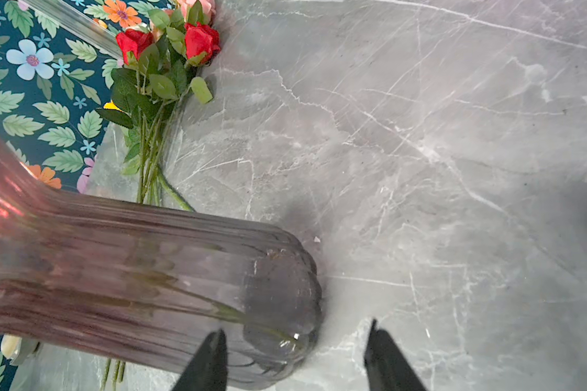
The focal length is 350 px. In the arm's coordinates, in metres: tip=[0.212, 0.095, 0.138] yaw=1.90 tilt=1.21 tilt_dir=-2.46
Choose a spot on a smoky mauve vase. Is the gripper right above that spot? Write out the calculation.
Smoky mauve vase: at (111, 278)
Where the gripper would land: (467, 381)
Offset right in the picture ~ -0.106 m
Offset up in the picture ~ 0.036 m
Picture right, in the arm's axes = (cos(yaw), sin(yaw)) = (cos(1.90), sin(1.90)) = (-0.323, 0.946)
Picture up, in the arm's axes = (-sin(yaw), cos(yaw)) = (-0.946, -0.323)
Move = offset right * picture right + offset up * picture up = -0.106 * (-0.323, 0.946) + 0.036 * (-0.946, -0.323) = (0.000, -0.112) m
Target = tip + move = (0.212, 0.095) + (0.000, -0.112) = (0.212, -0.017) m
Length of the move = sqrt(0.000**2 + (-0.112)**2) = 0.112 m
Lined up (within 0.02 m)? 0.112 >= 0.02, so no
